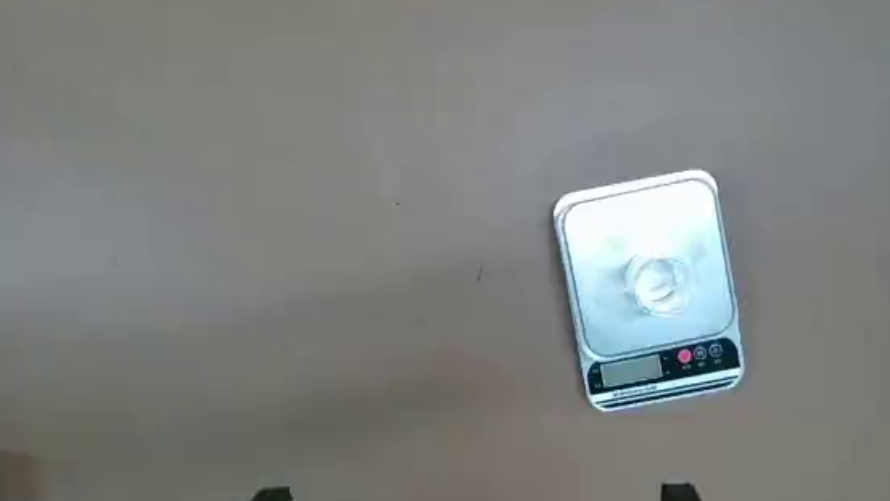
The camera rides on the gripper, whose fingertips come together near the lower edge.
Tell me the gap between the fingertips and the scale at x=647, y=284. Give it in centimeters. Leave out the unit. 41.8
